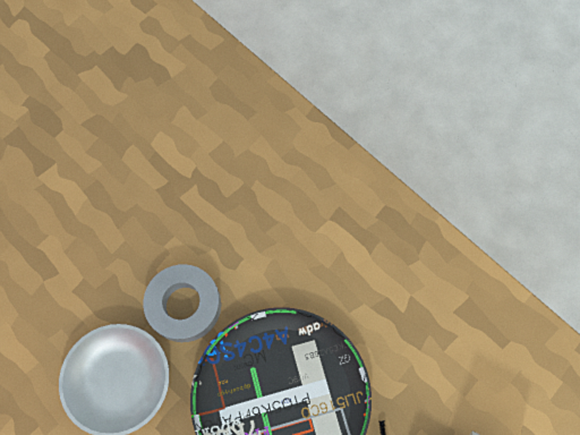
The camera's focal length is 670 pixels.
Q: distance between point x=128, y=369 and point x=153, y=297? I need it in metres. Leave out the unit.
0.06
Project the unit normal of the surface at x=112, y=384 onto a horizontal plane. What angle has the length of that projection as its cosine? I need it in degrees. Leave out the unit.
90
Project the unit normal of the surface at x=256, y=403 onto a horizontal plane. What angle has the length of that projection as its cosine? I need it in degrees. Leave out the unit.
90
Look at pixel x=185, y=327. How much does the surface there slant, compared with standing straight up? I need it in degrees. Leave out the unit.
90
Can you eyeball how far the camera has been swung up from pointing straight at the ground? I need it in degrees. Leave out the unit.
19
